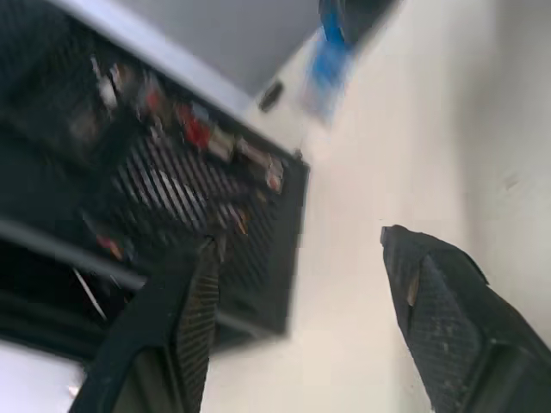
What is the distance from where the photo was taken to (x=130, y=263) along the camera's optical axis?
203 mm

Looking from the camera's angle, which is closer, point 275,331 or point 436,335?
point 436,335

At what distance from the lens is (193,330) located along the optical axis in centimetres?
7.1

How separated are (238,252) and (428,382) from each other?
0.192 meters

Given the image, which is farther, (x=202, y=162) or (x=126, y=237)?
(x=202, y=162)

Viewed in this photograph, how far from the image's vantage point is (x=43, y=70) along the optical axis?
0.225 meters

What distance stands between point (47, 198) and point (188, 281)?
163mm

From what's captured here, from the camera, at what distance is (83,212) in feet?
0.653

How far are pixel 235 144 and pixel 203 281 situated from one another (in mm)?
238

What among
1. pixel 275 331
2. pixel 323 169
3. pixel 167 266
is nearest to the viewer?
pixel 167 266

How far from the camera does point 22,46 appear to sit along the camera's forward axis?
224mm

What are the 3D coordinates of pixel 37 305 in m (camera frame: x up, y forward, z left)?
(-0.085, 0.293, 0.209)

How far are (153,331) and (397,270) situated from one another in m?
0.062

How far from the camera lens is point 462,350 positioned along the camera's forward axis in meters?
0.061

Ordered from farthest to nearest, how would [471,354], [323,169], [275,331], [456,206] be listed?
1. [323,169]
2. [275,331]
3. [456,206]
4. [471,354]

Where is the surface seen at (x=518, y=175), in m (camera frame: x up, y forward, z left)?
(0.016, 0.161, -0.117)

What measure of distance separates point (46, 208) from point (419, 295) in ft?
0.645

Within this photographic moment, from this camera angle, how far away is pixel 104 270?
19.8 cm

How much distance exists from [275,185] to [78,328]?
0.227 metres

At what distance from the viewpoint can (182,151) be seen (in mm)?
266

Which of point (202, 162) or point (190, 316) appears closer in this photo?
point (190, 316)

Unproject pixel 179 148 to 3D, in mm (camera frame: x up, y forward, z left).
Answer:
(47, 266, 76)

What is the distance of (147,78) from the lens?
277mm
